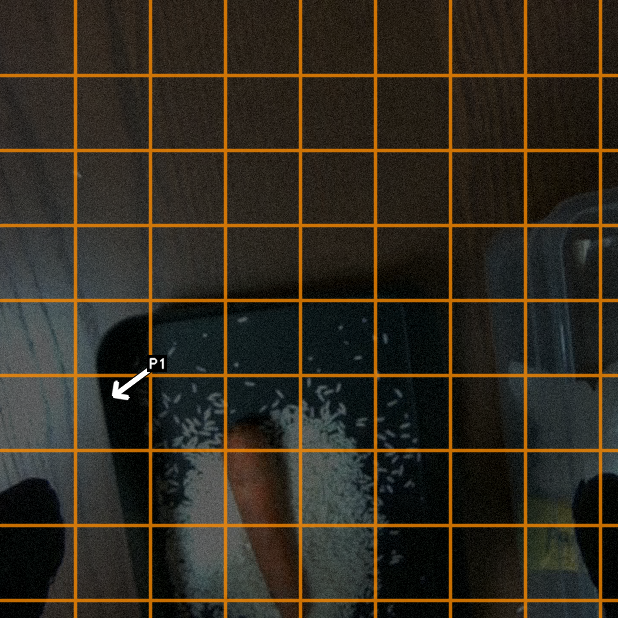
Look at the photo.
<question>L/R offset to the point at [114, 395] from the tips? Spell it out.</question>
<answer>eleven centimetres left</answer>
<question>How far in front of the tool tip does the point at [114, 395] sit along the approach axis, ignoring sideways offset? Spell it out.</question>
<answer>nineteen centimetres</answer>
